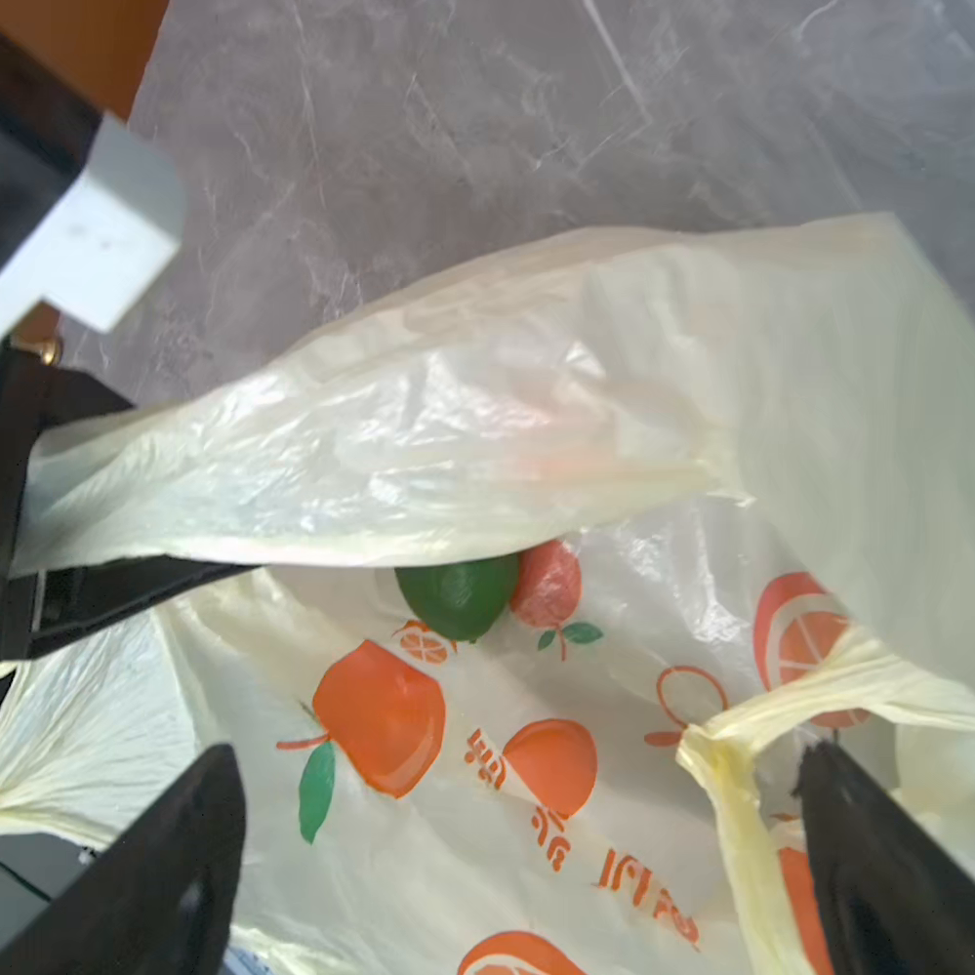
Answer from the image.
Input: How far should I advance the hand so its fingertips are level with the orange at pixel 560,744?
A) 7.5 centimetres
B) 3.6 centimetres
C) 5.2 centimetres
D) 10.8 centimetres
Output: D
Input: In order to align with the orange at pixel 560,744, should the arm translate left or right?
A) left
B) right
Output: B
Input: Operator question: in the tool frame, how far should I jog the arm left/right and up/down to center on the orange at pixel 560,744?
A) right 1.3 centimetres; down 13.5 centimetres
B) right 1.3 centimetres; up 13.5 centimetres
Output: A
